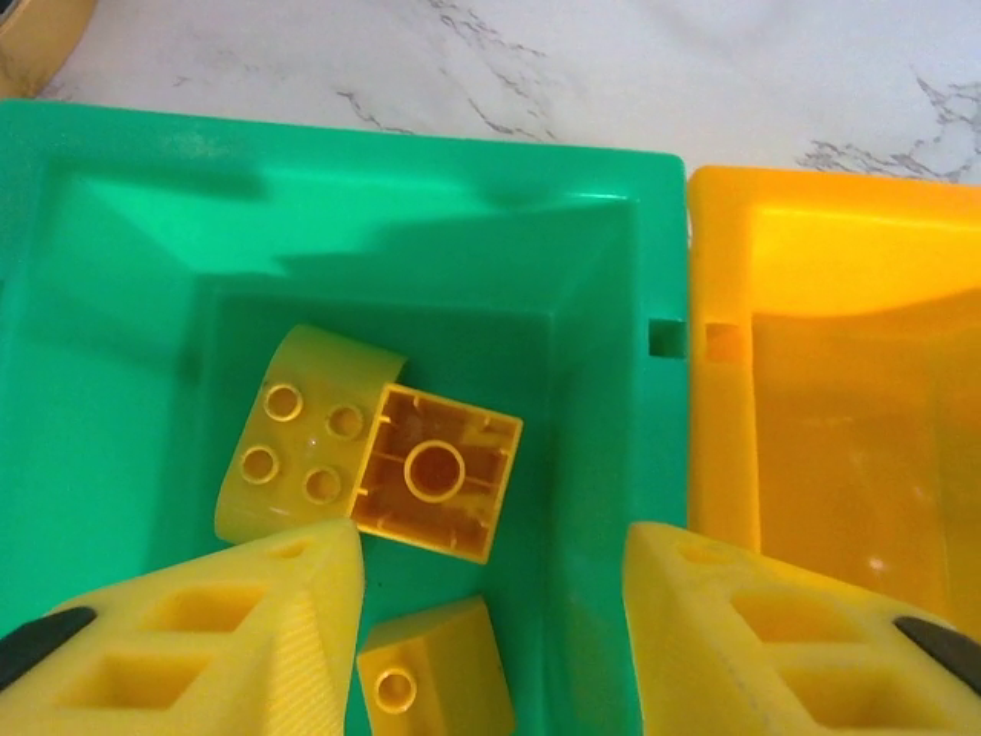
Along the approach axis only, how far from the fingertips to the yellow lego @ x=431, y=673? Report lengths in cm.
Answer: About 1.2 cm, forward only.
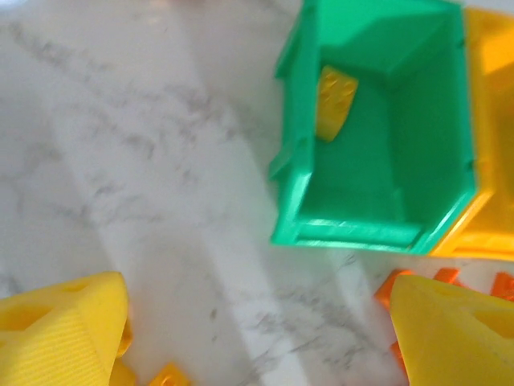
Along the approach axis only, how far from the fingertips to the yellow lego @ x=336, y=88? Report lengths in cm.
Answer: About 19.6 cm, forward only.
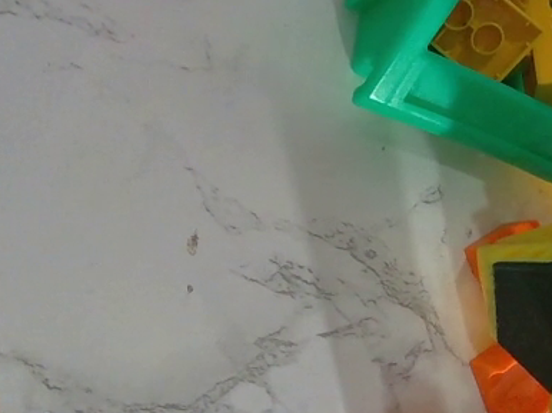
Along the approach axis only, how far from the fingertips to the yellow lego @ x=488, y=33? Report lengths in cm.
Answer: About 17.1 cm, forward only.
